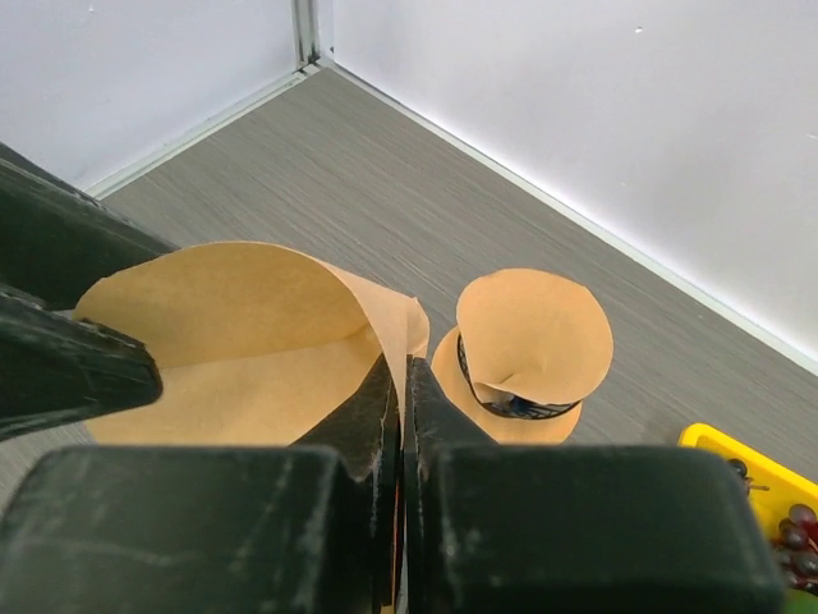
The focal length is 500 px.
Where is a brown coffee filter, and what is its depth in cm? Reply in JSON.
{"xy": [532, 326], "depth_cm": 37.2}
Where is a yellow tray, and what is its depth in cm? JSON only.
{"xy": [790, 489], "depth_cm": 45.9}
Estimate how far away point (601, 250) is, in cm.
65.6
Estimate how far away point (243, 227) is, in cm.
62.2
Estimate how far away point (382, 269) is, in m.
0.61
